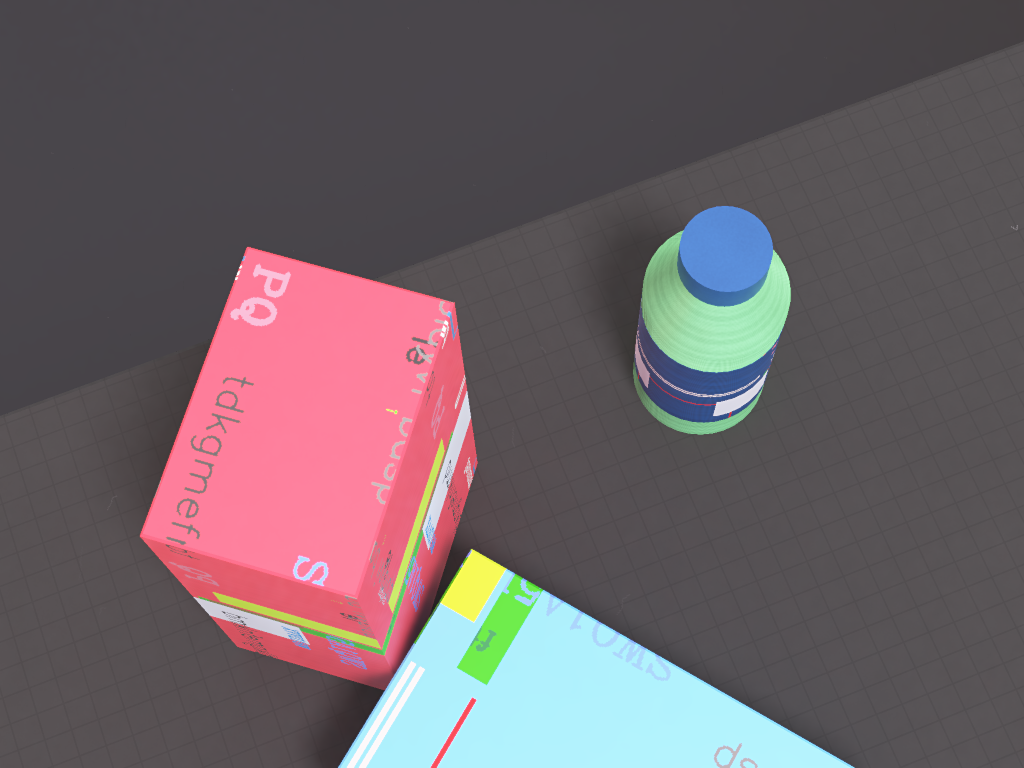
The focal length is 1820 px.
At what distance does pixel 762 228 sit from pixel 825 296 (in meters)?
0.129

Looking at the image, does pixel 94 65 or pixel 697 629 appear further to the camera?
pixel 94 65

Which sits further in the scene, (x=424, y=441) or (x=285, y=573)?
(x=424, y=441)

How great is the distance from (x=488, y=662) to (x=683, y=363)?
0.398ft

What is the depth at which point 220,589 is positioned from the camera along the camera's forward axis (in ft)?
1.830

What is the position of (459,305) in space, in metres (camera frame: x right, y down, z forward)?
(-0.020, -0.031, 0.711)

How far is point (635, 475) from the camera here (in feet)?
2.256

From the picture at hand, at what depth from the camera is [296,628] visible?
1.923 ft

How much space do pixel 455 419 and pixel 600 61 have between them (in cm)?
95.4

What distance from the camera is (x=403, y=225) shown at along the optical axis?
1464 millimetres

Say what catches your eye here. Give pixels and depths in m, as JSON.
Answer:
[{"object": "box", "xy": [320, 468], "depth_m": 0.516}]

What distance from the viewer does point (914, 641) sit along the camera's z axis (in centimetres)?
66.5

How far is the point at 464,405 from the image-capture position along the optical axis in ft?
2.008

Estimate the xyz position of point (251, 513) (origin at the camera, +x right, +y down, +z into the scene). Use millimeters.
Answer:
(-73, 36, 512)

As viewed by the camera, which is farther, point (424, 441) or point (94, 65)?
point (94, 65)

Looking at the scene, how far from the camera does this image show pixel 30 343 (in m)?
1.438

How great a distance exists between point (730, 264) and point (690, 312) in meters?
0.026

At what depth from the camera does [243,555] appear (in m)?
0.509
